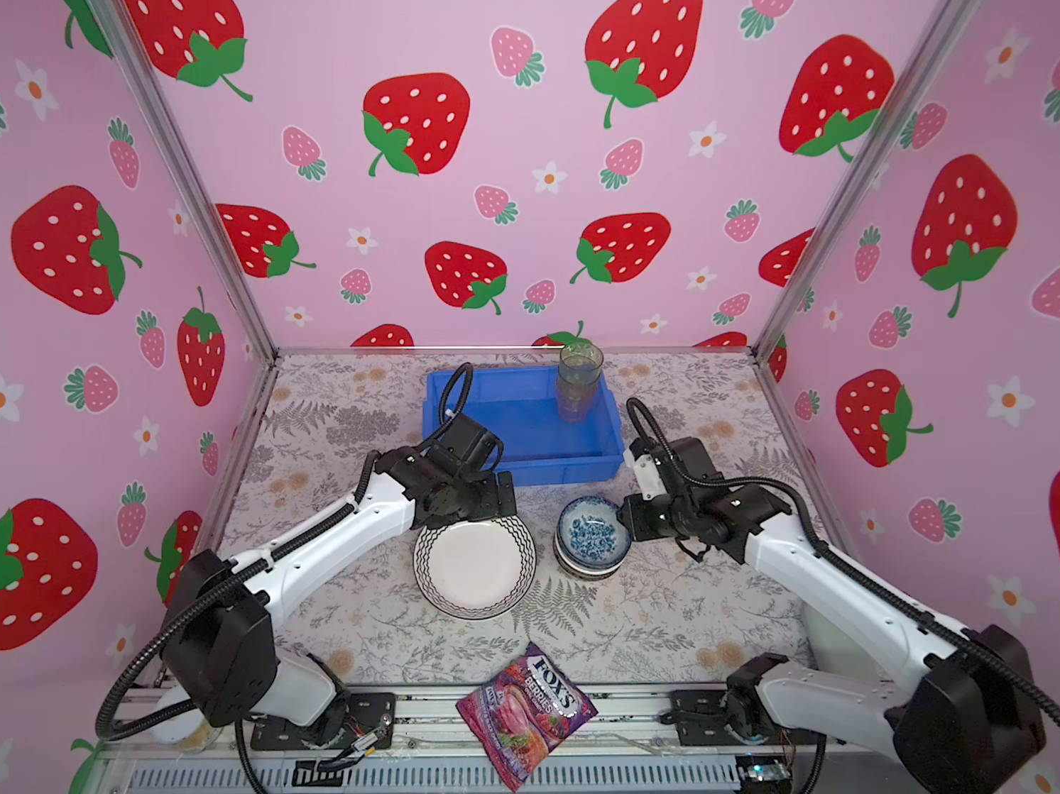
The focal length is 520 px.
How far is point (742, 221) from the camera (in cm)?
102.4
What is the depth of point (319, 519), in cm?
50.5
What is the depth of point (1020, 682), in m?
0.383
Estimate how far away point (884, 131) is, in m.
0.863
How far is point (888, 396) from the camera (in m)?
0.875
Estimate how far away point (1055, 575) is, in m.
0.612
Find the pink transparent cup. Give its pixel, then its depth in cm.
(574, 405), 105.5 cm
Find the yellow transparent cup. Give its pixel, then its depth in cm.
(574, 405), 105.5 cm
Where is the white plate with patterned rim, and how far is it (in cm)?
(467, 568), 88.0 cm
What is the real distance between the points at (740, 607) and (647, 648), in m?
0.177
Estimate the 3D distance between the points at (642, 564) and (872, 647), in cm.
45.7
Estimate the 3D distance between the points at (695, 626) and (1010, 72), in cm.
88.7
